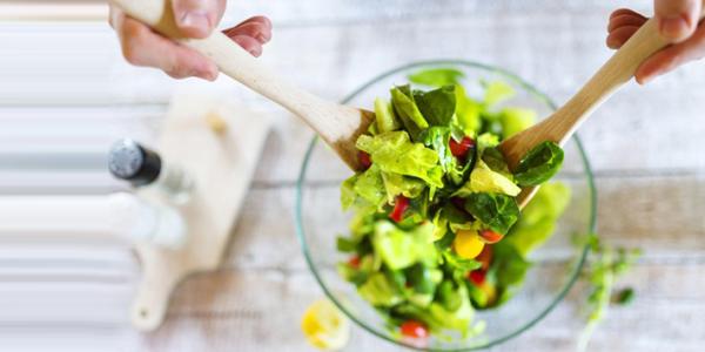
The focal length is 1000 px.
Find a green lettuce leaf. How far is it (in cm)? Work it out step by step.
Position in the image: (403, 156)
Opposite edges: (360, 137), (442, 174)
Size in the image = √((442 − 360)² + (174 − 137)²) = 90 px
Physical size ≈ 6.9 cm
Depth = focal length × physical size ÷ size in the image = 1000 × 6.9 ÷ 90 = 76.7 cm
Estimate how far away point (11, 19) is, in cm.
114.1
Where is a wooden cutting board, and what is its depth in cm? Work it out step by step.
Position in the image: (212, 201)
Opposite edges: (148, 330), (230, 102)
Size in the image = √((230 − 148)² + (330 − 102)²) = 242 px
Physical size ≈ 27.3 cm
Depth = focal length × physical size ÷ size in the image = 1000 × 27.3 ÷ 242 = 112.8 cm
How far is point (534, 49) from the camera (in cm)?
111.6
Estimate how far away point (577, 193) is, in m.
1.023
